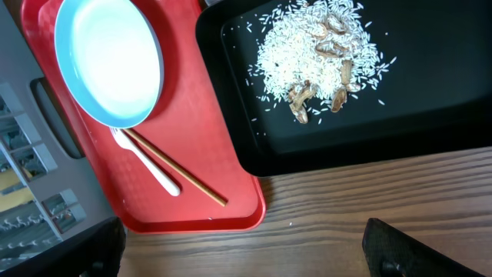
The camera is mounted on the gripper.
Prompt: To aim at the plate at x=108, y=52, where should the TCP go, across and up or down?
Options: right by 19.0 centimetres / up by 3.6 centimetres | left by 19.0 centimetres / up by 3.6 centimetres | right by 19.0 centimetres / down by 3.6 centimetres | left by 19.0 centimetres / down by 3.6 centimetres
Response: left by 19.0 centimetres / up by 3.6 centimetres

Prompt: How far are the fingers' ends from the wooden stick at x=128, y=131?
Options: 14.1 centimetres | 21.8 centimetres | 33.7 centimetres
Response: 33.7 centimetres

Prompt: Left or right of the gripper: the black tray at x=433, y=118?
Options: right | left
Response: right

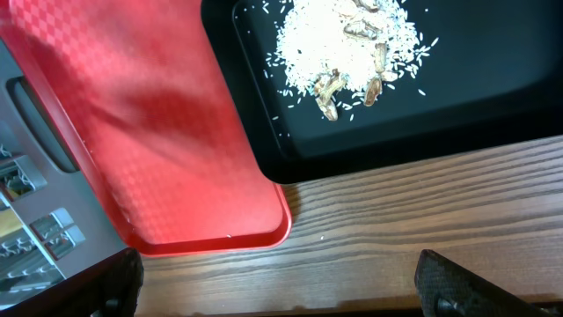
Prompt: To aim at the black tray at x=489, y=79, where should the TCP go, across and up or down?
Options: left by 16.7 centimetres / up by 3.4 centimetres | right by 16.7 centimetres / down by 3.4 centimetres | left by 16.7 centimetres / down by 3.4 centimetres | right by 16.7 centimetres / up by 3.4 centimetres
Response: right by 16.7 centimetres / up by 3.4 centimetres

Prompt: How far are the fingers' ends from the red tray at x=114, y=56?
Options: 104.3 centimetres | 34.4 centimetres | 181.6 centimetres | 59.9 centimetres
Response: 34.4 centimetres

